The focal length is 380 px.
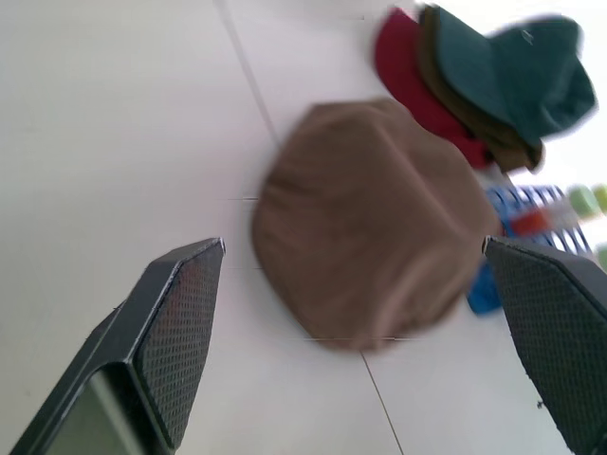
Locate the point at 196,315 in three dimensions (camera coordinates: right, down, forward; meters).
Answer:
(-0.022, 0.019, 0.081)

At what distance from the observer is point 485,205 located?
12.95 inches

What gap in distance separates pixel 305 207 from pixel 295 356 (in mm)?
107

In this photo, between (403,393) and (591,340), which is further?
(403,393)

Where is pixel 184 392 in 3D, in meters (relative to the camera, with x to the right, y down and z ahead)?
(-0.023, 0.033, 0.073)

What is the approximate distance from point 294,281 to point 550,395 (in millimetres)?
191

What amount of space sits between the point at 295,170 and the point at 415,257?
4.47 inches

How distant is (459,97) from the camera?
45.1cm

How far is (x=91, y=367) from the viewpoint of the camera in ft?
0.179

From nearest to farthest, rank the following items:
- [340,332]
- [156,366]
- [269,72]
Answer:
[156,366] → [340,332] → [269,72]

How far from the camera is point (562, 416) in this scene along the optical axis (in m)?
0.069

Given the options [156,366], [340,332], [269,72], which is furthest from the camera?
[269,72]

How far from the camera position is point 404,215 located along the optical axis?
0.272 meters

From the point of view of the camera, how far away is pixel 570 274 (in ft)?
0.226

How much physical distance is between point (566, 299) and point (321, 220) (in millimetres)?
208

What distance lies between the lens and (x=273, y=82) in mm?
369

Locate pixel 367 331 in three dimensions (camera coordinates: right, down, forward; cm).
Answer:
(4.9, 7.6, 27.0)

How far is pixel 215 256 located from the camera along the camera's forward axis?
9.5cm

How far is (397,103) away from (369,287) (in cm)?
20.0

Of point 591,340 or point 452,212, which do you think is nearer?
point 591,340

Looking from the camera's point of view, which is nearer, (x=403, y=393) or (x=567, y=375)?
(x=567, y=375)

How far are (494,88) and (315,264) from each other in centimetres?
34.9

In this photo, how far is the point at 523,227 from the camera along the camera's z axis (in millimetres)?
406
